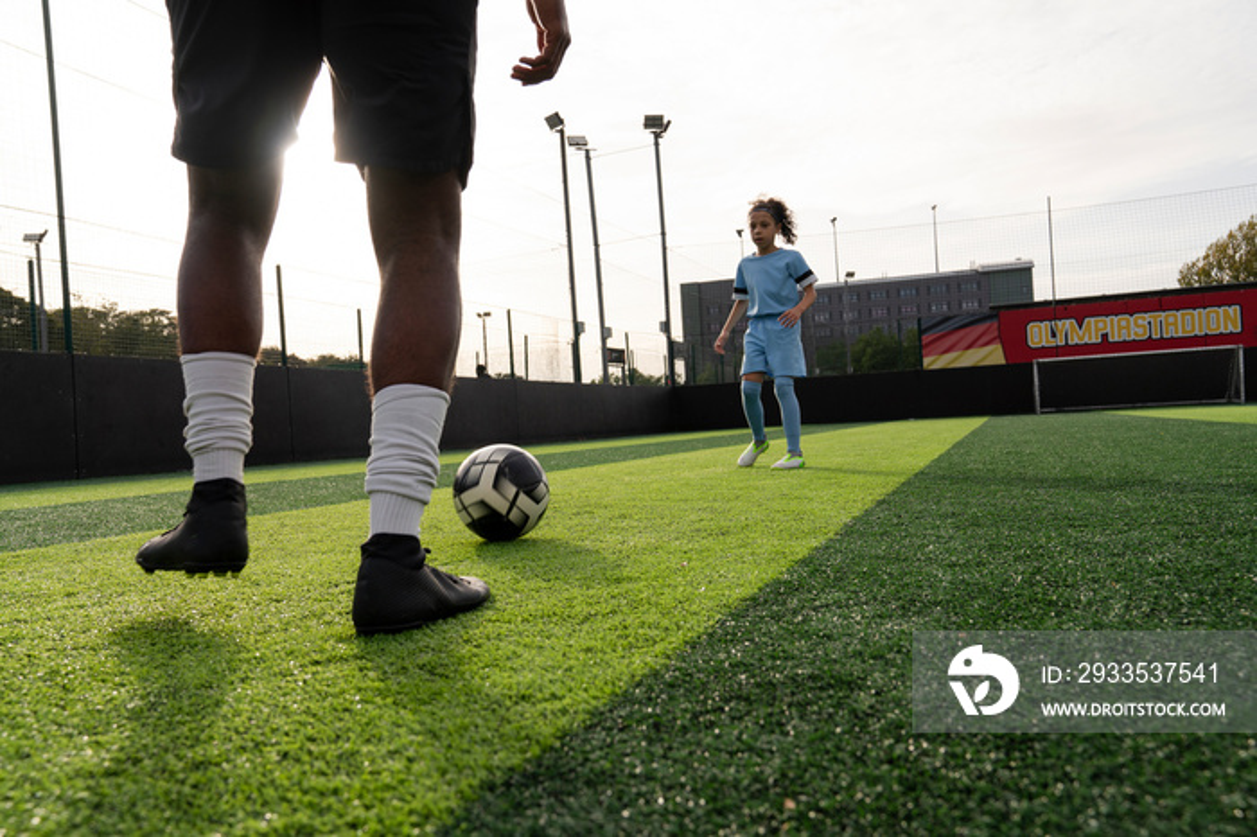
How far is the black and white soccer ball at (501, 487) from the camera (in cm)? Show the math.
Opposite edges: (499, 444), (499, 542)
Real span: about 28.0 cm
Span in pixels = 542 - 444 = 98 px
Focal length: about 750 px
Depth = focal length * real span / span in pixels = 750 * 28.0 / 98 = 214.3 cm
